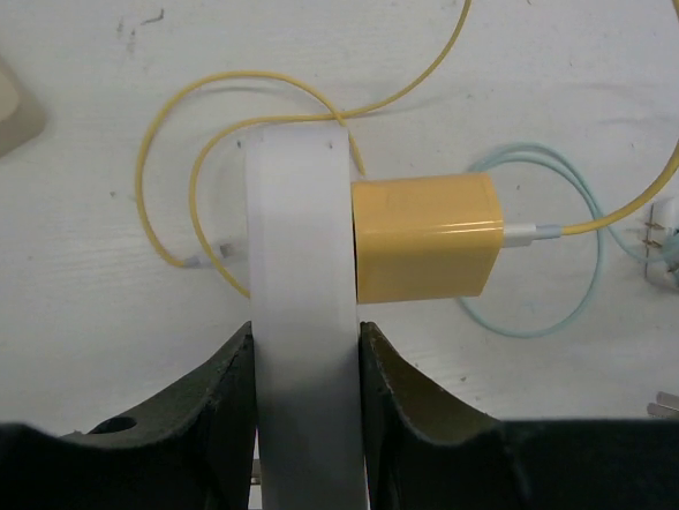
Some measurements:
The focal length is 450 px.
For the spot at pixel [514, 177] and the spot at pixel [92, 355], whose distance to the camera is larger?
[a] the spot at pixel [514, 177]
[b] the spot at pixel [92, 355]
[a]
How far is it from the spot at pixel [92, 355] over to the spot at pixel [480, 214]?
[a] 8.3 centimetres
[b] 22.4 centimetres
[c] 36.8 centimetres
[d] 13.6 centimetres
[b]
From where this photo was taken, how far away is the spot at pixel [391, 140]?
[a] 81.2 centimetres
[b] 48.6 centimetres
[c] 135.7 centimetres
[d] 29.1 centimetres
[d]
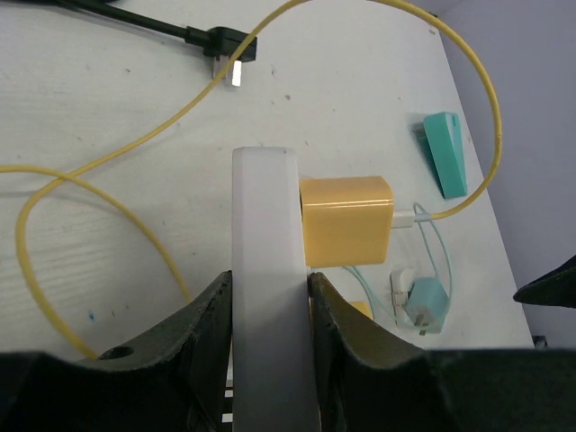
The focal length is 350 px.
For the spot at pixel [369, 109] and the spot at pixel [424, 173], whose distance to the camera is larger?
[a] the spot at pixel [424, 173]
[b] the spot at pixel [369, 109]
[a]
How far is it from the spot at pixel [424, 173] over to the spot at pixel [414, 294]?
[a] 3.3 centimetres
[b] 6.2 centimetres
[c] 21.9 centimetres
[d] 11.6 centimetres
[c]
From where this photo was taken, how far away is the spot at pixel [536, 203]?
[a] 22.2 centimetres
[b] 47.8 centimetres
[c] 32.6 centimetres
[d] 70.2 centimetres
[d]
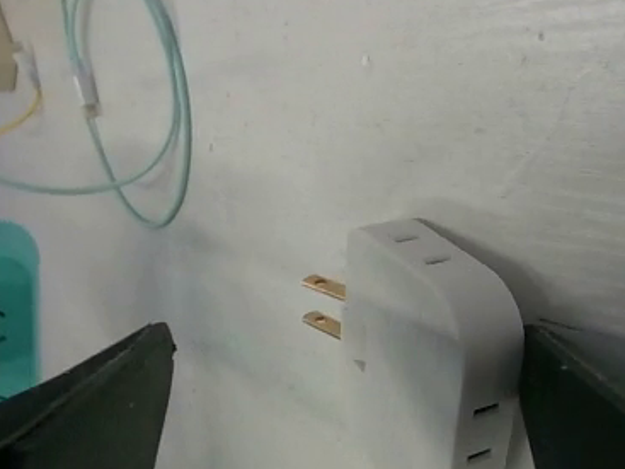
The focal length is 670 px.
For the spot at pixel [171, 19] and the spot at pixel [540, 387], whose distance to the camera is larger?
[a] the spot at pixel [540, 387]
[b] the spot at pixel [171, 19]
[b]
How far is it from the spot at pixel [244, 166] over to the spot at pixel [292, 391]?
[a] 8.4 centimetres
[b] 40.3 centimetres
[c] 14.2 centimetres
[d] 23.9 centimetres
[a]
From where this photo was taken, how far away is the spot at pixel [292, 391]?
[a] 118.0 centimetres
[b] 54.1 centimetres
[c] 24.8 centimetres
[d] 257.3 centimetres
[c]
